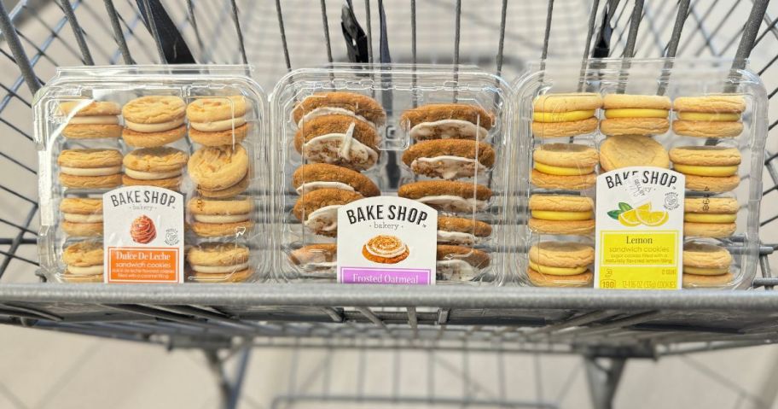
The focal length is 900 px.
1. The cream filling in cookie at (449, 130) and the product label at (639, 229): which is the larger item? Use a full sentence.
The bigger of the two, the cream filling in cookie at (449, 130) or the product label at (639, 229), is the product label.
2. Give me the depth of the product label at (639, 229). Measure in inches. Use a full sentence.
The estimated depth of the product label at (639, 229) from the camera is 25.7 in.
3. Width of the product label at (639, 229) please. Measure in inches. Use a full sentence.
A gripper closing on the product label at (639, 229) needs an opening of about 2.5 in.
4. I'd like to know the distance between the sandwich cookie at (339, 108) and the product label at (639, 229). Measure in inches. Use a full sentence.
A straight line from the sandwich cookie at (339, 108) to the product label at (639, 229) would be 9.4 in long.
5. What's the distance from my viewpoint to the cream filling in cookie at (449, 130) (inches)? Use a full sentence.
The depth of the cream filling in cookie at (449, 130) is 26.5 in.
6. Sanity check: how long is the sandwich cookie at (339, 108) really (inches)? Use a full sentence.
The real-world length of the sandwich cookie at (339, 108) comes to approximately 2.6 in.
